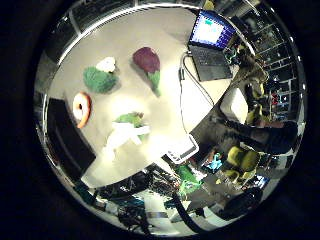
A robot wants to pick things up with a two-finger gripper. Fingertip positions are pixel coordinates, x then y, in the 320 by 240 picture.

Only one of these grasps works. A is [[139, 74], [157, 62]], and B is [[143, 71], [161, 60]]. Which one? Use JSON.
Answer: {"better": "B", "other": "finger_hits_object"}

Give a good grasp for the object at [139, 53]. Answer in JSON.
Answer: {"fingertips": [[143, 73], [161, 61]]}

